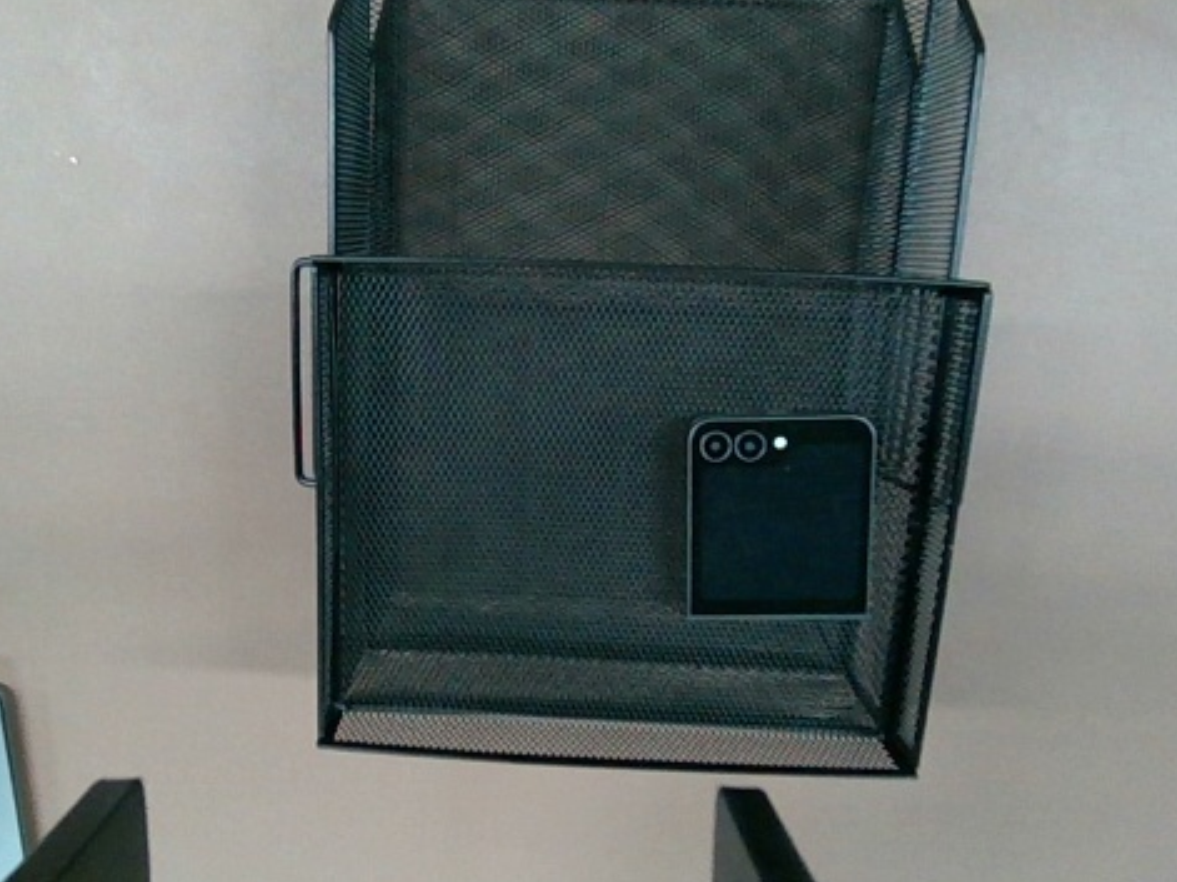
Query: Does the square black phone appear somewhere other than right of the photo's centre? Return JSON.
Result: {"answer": "no"}
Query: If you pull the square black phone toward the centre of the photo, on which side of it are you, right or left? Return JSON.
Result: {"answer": "left"}
